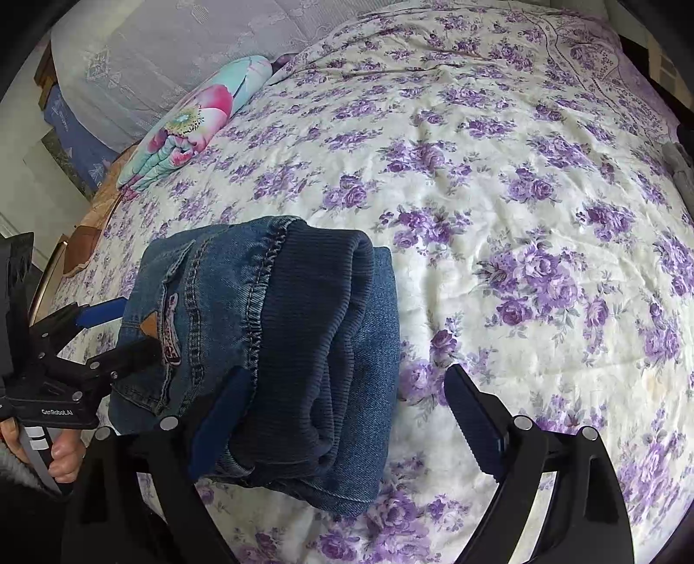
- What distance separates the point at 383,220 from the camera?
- About 19.0cm.
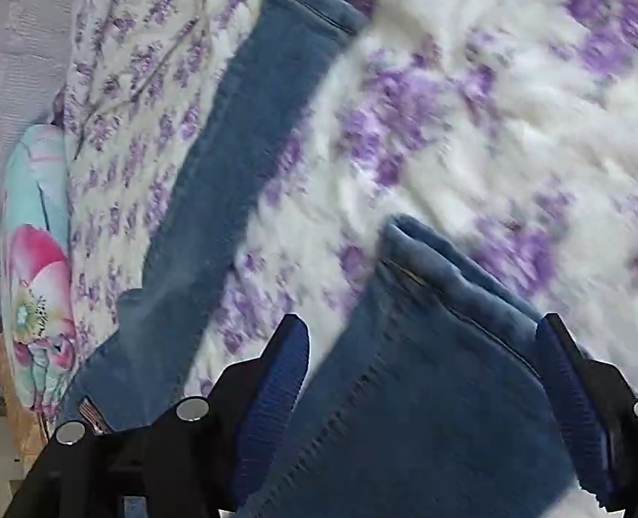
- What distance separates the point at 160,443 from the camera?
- About 7.4cm.
